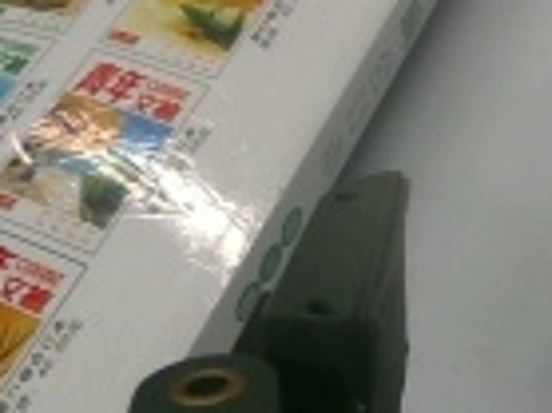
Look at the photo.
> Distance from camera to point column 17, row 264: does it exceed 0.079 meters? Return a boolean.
True
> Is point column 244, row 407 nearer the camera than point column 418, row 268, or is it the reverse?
Point column 244, row 407.
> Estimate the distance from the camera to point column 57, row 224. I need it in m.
0.154 meters.
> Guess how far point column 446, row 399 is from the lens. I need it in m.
0.138 meters.
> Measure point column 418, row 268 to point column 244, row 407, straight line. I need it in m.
0.090 meters.
